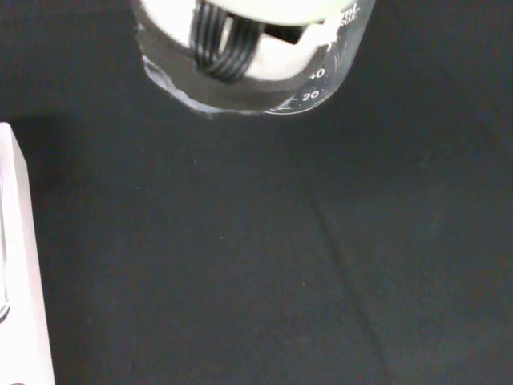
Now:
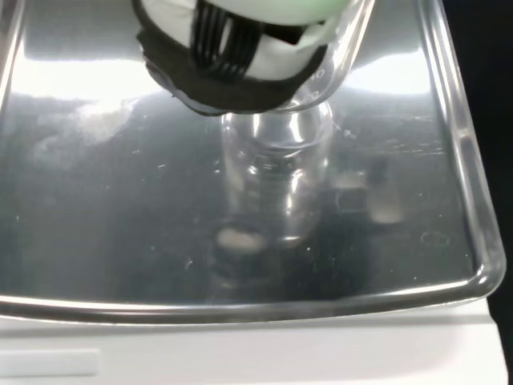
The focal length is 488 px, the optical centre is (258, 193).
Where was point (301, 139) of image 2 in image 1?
out of view
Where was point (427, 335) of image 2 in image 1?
out of view
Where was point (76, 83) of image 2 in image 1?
out of view
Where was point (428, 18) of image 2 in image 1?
out of view
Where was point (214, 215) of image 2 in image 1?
out of view
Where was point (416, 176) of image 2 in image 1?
out of view
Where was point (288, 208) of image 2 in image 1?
out of view
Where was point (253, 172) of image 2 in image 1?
out of view
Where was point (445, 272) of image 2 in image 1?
out of view
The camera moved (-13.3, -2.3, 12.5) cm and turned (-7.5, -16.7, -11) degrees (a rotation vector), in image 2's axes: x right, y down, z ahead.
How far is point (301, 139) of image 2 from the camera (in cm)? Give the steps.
Same point in image 1: out of view, so can't triangulate
Depth ≈ 18.9 cm
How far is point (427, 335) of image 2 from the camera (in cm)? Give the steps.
Same point in image 1: out of view, so can't triangulate
Depth ≈ 17.2 cm
